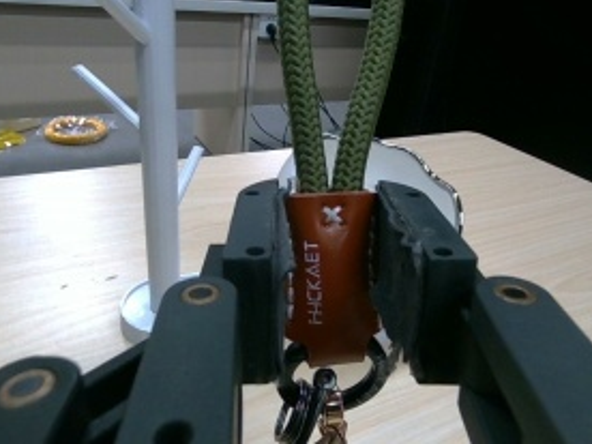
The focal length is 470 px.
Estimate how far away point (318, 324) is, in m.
0.097
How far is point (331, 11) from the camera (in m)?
1.602
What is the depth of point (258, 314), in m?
0.077
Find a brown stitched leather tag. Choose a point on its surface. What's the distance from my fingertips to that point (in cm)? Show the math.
Where the fingertips would meet: at (331, 217), depth ≈ 11.4 cm
Brown stitched leather tag: at (333, 322), depth ≈ 9.7 cm
Ahead = object depth − fingertip depth = 9.7 − 11.4 = -1.7 cm
Right of the fingertips ≈ -0.1 cm
Down from the fingertips ≈ 2.1 cm
Distance = √(ahead² + right² + down²) = √((-1.7)² + (-0.1)² + 2.1²) = 2.7 cm
